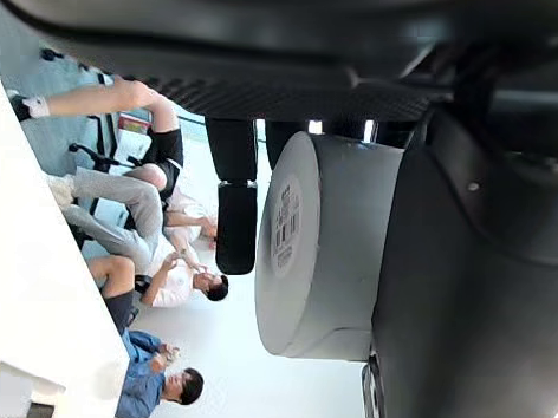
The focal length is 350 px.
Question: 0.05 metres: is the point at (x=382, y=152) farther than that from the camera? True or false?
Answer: true

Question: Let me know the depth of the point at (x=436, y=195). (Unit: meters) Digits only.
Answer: 0.048

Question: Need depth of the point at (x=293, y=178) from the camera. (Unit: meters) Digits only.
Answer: 0.096

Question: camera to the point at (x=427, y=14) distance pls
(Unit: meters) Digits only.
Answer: 0.040

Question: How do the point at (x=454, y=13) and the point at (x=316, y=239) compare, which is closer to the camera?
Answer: point at (x=454, y=13)

